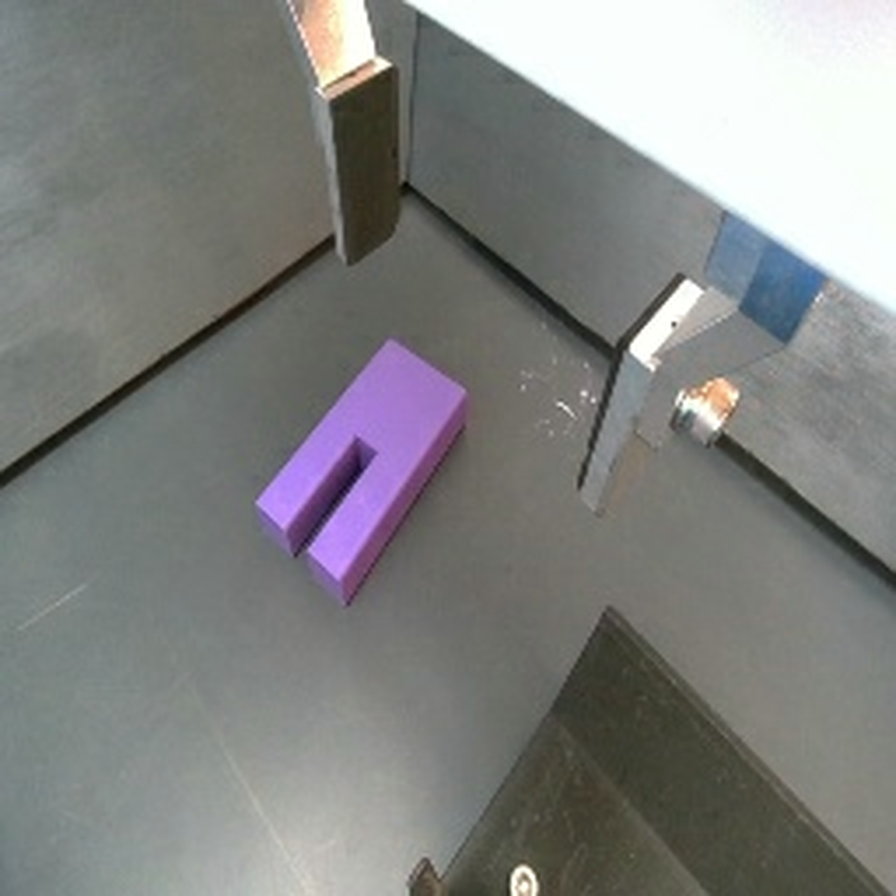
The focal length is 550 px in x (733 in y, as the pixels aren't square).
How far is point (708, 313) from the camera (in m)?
0.102
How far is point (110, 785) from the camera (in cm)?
21.3
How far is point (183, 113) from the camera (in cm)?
30.9
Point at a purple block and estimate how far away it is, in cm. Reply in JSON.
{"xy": [386, 435], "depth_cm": 26.9}
